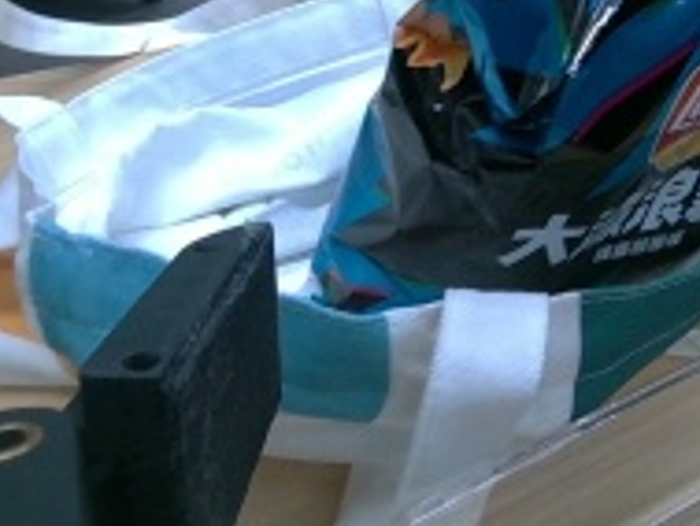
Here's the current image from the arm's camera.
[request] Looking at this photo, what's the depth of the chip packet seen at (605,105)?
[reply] 17.4 cm
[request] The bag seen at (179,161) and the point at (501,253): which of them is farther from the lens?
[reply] the bag seen at (179,161)
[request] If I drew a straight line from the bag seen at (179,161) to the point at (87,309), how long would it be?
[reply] 15.3 cm
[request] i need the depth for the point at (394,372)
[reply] 18.4 cm
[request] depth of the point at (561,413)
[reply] 19.7 cm
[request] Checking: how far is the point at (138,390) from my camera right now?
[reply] 7.0 cm
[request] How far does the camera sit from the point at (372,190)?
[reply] 24.2 cm
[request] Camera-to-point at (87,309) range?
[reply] 19.8 cm
